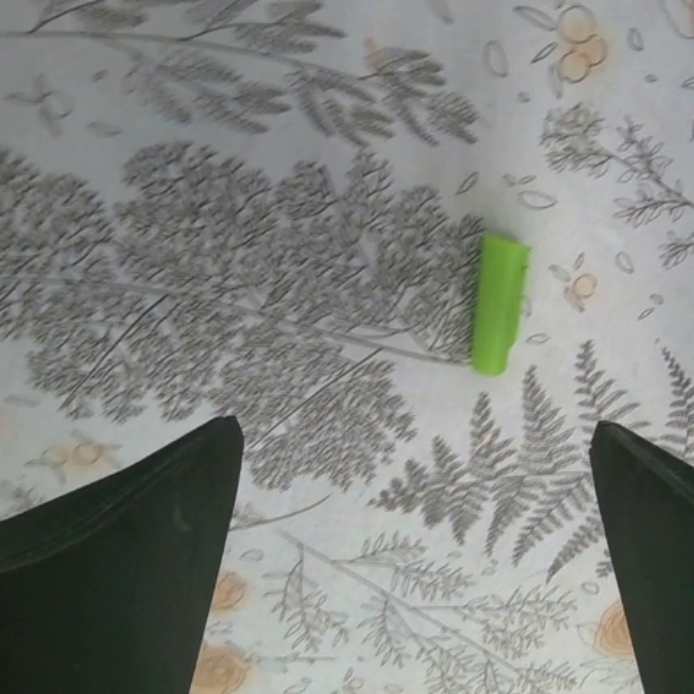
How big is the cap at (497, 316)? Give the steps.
Physical size ≈ 4.2 cm
Edges: (492, 375), (506, 236)
Apparent size = √((506 - 492)² + (375 - 236)²) = 140 px
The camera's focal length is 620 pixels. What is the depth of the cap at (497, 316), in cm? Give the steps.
Depth = focal length · physical size / apparent size = 620 · 4.2 / 140 = 18.6 cm
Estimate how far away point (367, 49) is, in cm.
15.0
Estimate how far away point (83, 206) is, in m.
0.15
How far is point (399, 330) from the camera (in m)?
0.18
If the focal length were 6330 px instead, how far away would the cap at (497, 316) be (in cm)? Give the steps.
Depth = focal length · physical size / apparent size = 6330 · 4.2 / 140 = 189.9 cm
